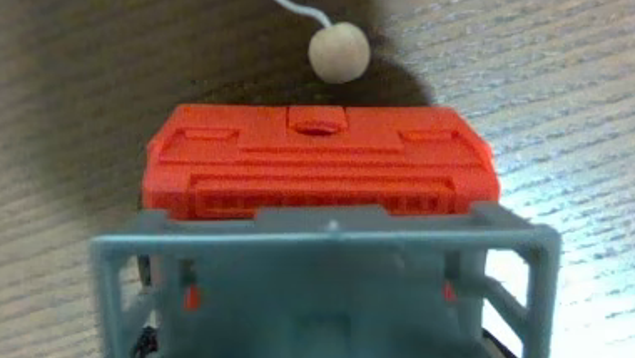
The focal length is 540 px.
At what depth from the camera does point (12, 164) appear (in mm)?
122

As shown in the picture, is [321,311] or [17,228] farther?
[17,228]

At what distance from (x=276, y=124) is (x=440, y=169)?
31 millimetres

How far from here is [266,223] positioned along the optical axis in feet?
0.219

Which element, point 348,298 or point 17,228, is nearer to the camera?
point 348,298

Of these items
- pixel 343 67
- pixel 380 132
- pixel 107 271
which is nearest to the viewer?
pixel 107 271

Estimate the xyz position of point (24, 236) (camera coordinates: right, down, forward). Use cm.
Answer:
(-7.0, 1.4, 12.8)

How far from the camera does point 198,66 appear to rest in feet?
0.381

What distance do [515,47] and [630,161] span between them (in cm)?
3.9

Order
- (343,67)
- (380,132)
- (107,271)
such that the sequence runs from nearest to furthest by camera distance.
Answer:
1. (107,271)
2. (380,132)
3. (343,67)

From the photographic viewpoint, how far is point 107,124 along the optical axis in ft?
0.393

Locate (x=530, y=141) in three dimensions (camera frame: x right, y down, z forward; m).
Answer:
(0.048, -0.009, 0.123)

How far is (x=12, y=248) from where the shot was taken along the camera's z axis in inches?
5.07

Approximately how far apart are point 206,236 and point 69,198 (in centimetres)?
7.7

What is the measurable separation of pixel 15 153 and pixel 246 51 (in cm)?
5.8

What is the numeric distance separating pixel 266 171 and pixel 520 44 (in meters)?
0.068

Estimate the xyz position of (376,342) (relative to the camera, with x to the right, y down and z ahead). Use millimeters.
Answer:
(8, 21, 72)

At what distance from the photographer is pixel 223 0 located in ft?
0.368

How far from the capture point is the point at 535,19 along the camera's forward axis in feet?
0.376

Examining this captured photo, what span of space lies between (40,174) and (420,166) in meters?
0.089

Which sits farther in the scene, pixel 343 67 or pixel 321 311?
pixel 343 67

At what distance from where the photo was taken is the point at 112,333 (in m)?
0.063

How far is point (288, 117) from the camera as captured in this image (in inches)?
3.88
